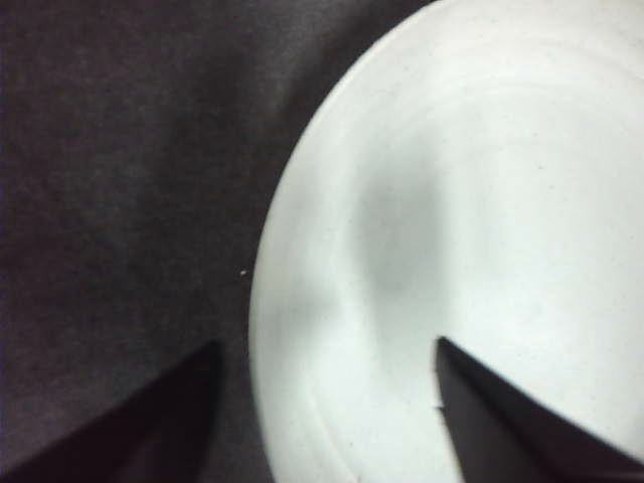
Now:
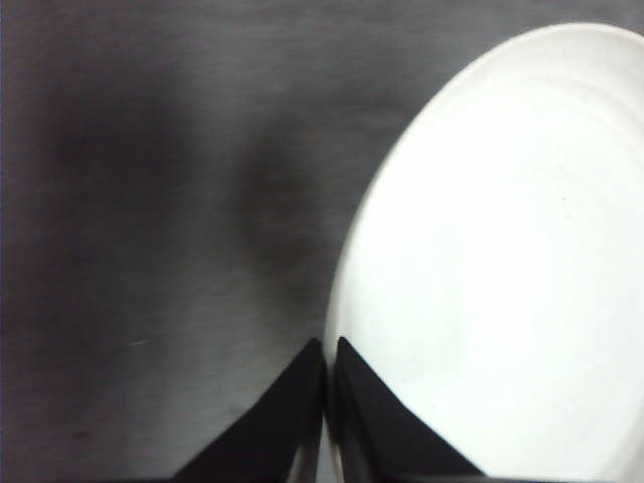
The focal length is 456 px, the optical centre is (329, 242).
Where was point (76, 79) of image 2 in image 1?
out of view
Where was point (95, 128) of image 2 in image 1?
out of view
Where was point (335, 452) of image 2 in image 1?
on the gripper
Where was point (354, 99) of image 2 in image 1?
out of view
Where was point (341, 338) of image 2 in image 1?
on the gripper
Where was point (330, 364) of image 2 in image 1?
on the gripper
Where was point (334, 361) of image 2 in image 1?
on the gripper
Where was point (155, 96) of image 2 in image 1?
out of view
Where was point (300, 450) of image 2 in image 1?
on the gripper
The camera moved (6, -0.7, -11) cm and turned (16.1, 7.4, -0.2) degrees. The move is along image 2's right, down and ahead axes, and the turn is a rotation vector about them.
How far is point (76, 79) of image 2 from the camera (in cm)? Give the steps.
Same point in image 1: out of view, so can't triangulate
Depth by eye ≈ 25.6 cm
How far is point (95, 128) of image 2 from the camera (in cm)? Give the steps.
Same point in image 1: out of view, so can't triangulate
Depth by eye ≈ 25.4 cm
